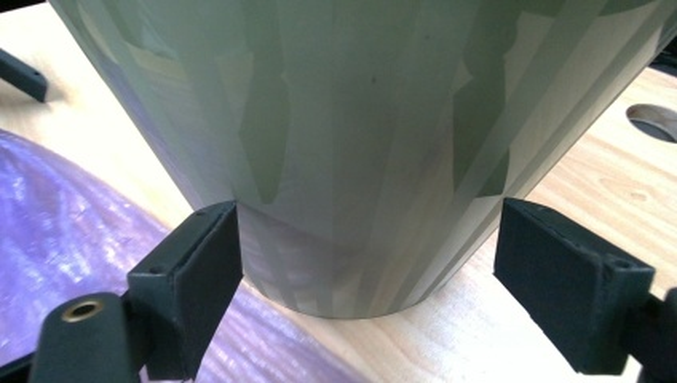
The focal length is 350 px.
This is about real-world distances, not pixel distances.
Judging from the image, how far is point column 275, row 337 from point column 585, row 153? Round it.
~25cm.

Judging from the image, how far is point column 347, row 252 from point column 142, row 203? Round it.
~16cm.

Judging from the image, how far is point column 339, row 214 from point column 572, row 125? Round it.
~7cm.

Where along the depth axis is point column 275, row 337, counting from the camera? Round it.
~17cm.

